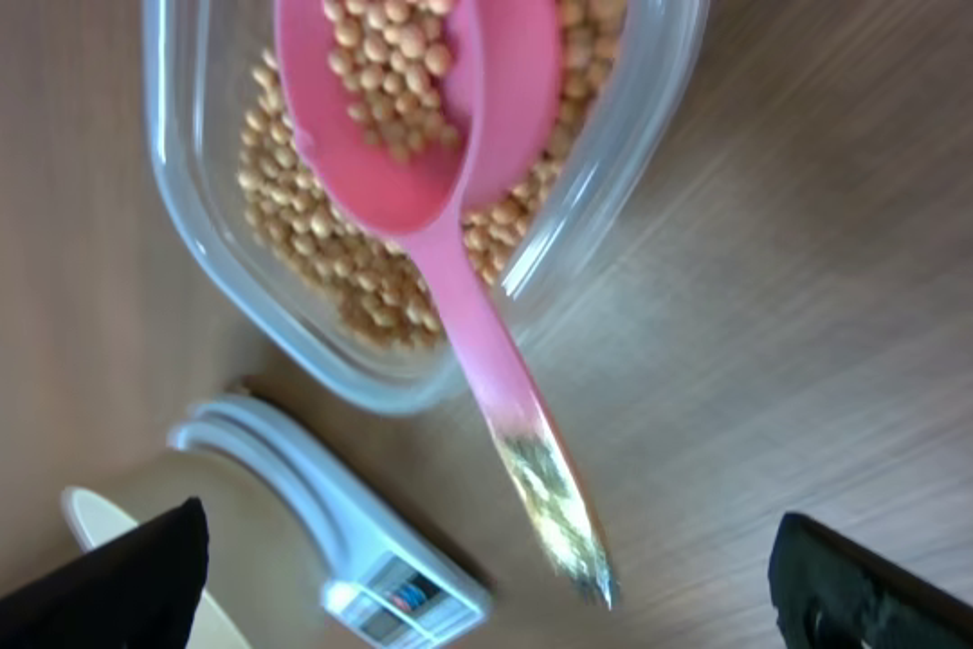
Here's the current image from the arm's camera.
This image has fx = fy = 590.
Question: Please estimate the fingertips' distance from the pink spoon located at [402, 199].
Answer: 3.4 inches

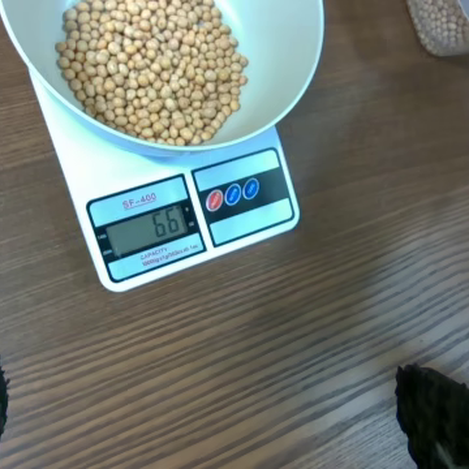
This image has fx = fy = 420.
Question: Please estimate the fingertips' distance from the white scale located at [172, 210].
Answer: 7.8 inches

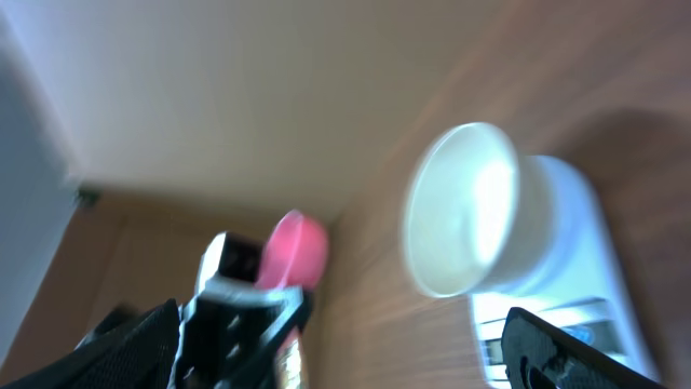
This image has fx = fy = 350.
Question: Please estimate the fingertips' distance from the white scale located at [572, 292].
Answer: 10.5 inches

